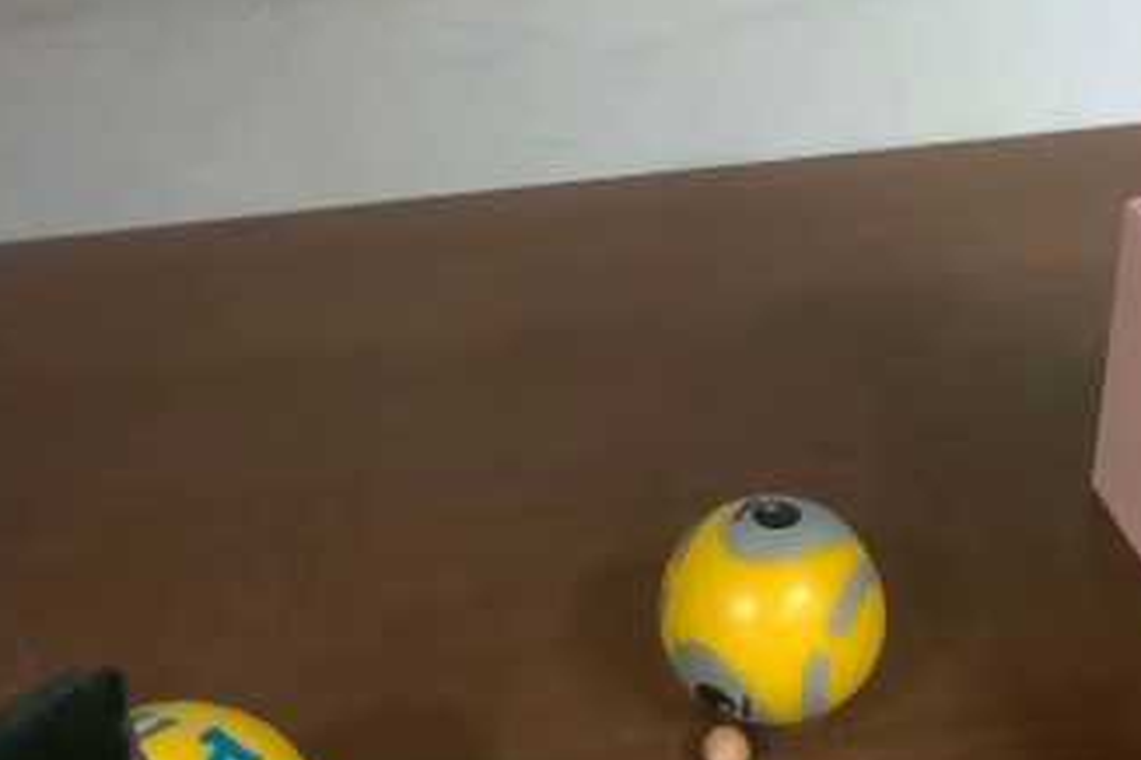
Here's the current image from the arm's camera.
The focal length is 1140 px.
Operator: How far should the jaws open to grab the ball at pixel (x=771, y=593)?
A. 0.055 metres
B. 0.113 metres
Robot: A.
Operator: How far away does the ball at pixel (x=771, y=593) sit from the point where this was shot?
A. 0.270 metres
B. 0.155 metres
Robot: A.
